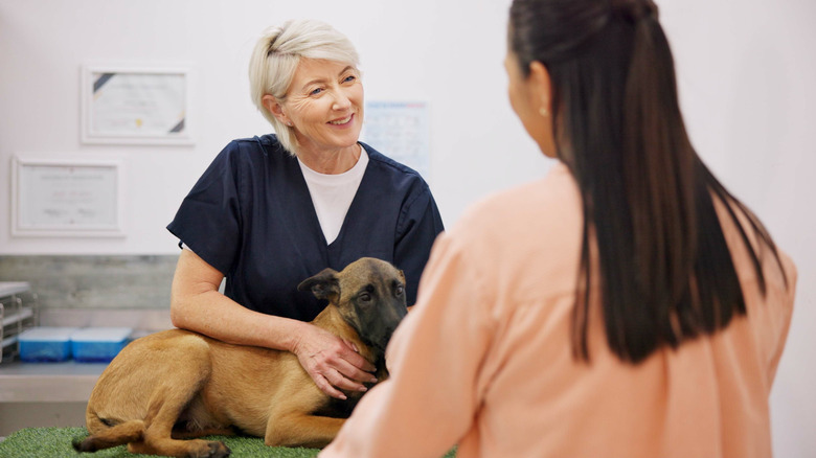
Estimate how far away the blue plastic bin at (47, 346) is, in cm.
302.4
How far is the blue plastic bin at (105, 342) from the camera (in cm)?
303.1
